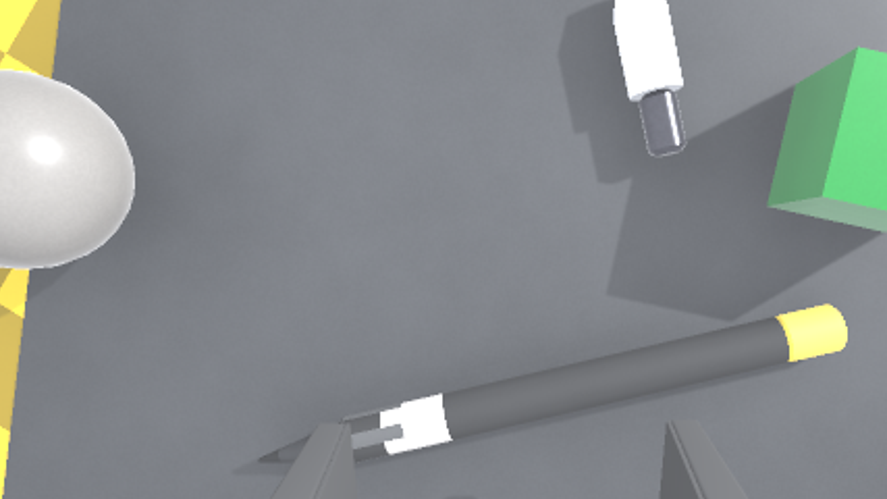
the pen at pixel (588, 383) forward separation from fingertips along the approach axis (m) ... 0.022
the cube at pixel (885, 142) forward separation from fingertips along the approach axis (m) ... 0.019
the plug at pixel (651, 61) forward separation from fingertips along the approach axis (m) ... 0.042
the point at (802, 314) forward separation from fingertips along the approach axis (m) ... 0.029
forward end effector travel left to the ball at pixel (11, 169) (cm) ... 1.2
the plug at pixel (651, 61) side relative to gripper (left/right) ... right
